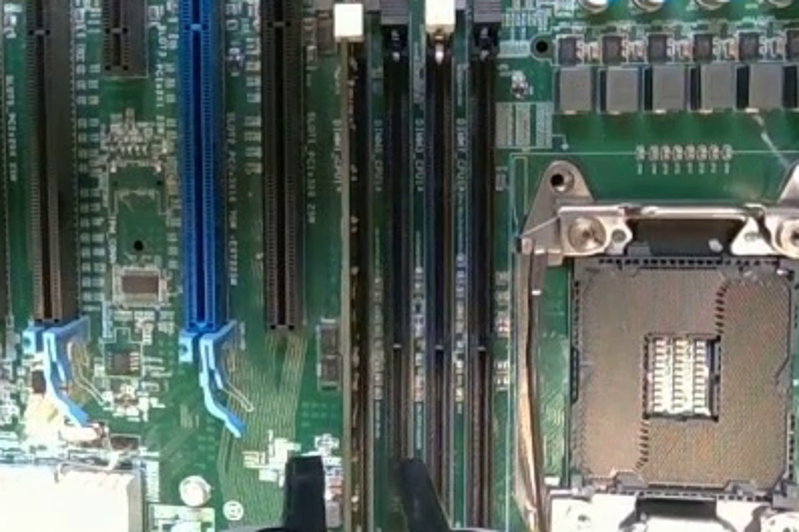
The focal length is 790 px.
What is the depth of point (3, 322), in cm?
21.7
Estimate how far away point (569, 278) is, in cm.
19.3
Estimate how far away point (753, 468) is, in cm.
18.8
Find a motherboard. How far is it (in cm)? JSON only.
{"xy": [378, 123], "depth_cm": 19.8}
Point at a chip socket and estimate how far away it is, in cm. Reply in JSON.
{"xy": [681, 410], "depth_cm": 19.1}
